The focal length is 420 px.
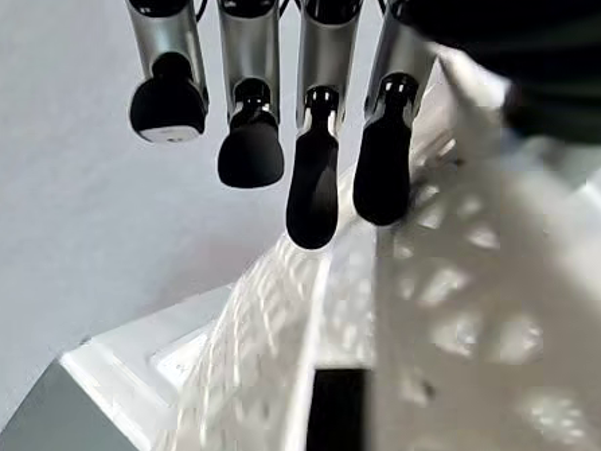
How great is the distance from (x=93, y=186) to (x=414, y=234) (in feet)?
2.780

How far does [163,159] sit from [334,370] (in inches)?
30.36

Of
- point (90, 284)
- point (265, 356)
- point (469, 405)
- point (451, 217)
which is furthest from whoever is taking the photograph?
point (90, 284)

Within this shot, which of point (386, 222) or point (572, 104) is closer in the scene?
point (572, 104)

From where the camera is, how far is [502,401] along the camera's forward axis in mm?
96

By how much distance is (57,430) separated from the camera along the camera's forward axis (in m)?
0.248

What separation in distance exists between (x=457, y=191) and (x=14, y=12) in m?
1.129

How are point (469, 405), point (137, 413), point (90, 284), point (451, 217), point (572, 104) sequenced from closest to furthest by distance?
1. point (572, 104)
2. point (469, 405)
3. point (451, 217)
4. point (137, 413)
5. point (90, 284)

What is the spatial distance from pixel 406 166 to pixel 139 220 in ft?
2.604

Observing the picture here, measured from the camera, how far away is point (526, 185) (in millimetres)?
109

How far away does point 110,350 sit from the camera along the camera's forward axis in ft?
0.948

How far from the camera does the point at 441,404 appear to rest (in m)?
0.103

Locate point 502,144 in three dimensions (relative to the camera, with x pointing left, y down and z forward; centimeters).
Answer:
(-5.3, -2.1, 11.1)

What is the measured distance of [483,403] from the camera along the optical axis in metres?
0.098

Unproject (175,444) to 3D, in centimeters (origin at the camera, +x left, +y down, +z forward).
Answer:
(4.7, 8.2, 15.9)

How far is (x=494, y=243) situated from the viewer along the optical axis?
0.367 feet

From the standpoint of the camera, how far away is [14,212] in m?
0.861

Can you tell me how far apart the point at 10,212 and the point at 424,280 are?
977 mm

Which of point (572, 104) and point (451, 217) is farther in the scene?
point (451, 217)

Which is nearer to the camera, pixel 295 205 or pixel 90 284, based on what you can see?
pixel 295 205

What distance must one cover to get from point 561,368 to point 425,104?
7.5 centimetres

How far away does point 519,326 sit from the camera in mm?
102

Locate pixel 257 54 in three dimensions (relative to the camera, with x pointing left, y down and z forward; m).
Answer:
(0.013, -0.050, 0.123)
